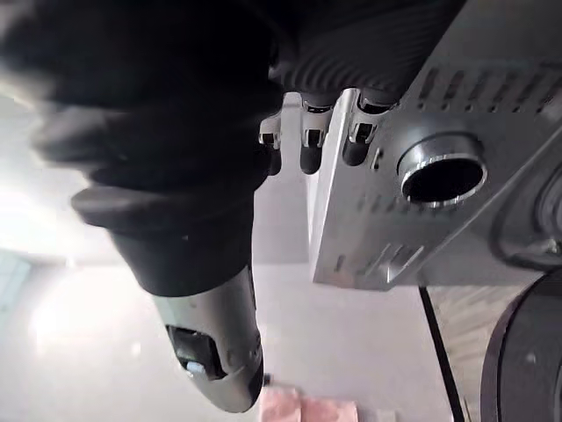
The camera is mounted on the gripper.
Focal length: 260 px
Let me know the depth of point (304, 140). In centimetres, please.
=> 15.9 centimetres
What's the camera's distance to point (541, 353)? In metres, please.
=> 0.279 metres
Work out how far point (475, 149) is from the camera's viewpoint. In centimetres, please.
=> 18.0 centimetres
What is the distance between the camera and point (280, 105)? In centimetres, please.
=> 6.2 centimetres
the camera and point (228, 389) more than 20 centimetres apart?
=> No
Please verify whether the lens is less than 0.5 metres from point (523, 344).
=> Yes
